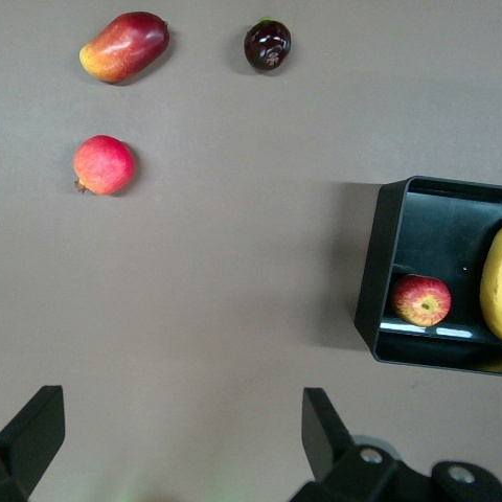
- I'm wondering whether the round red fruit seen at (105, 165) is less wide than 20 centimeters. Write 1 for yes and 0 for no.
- 1
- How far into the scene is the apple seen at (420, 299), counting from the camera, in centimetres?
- About 55.2 centimeters.
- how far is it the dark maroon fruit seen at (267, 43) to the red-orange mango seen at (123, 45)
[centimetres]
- About 18.3 centimeters.
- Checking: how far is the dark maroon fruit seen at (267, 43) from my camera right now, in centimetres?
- About 51.3 centimeters.
